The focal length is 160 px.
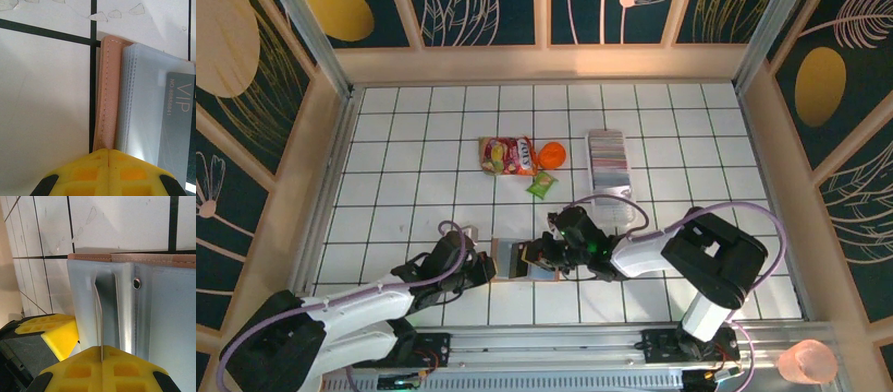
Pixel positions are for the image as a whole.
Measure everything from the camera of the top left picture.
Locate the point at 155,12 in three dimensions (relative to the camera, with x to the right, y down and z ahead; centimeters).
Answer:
(4.4, -6.4, 12.0)

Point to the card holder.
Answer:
(107, 90)

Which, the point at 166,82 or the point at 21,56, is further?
the point at 166,82

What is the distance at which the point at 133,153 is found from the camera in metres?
0.10

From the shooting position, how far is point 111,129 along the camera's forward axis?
93 mm

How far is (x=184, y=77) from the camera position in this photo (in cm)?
11.2

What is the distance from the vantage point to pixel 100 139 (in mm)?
91

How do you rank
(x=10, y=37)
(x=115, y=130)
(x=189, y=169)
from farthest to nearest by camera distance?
(x=189, y=169) > (x=115, y=130) > (x=10, y=37)

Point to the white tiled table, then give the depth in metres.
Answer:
[27, 102], 0.076 metres

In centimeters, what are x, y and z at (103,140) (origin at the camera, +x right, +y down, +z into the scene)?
(0.3, 2.4, 9.1)

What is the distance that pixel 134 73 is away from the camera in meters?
0.09

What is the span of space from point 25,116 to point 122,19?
0.08 meters

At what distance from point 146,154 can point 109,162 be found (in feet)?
0.12

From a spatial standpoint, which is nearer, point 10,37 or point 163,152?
point 10,37

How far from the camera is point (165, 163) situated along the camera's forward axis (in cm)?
10.9

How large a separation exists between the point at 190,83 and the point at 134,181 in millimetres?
85

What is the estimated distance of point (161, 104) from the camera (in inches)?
4.17

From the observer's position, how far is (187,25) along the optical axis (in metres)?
0.14

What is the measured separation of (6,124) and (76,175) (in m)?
0.04
